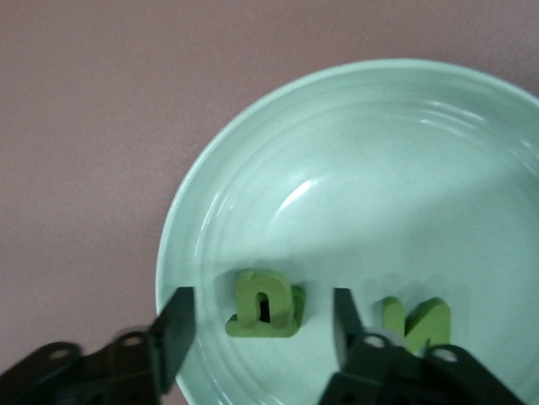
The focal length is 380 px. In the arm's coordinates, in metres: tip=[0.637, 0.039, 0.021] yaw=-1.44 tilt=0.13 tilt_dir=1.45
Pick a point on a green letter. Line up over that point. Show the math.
Green letter: pixel (265, 304)
Where the gripper would land: (263, 316)
Error right in the image ≈ -0.001 m
Error up in the image ≈ 0.003 m
Image right, in the arm's axes = (cos(yaw), sin(yaw)) = (cos(-1.44), sin(-1.44)) = (0.130, -0.991)
Image up, in the arm's axes = (-sin(yaw), cos(yaw)) = (0.991, 0.130)
Move = error right · image right + error up · image up = -0.001 · (0.130, -0.991) + 0.003 · (0.991, 0.130) = (0.003, 0.001) m
Goal = tip + move = (0.637, 0.039) + (0.003, 0.001) = (0.640, 0.040) m
Length of the move = √(0.003² + 0.001²) = 0.003 m
Lined up already (within 0.02 m)? 0.003 < 0.02, so yes
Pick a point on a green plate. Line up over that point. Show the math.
Green plate: pixel (476, 154)
Where the gripper would land: (263, 316)
Error right in the image ≈ 0.093 m
Error up in the image ≈ 0.070 m
Image right, in the arm's axes = (cos(yaw), sin(yaw)) = (cos(-1.44), sin(-1.44)) = (0.130, -0.991)
Image up, in the arm's axes = (-sin(yaw), cos(yaw)) = (0.991, 0.130)
Move = error right · image right + error up · image up = 0.093 · (0.130, -0.991) + 0.070 · (0.991, 0.130) = (0.081, -0.083) m
Goal = tip + move = (0.637, 0.039) + (0.081, -0.083) = (0.718, -0.044) m
Length of the move = √(0.081² + (-0.083)²) = 0.116 m
Lined up already (within 0.02 m)? 0.116 ≥ 0.02, so no
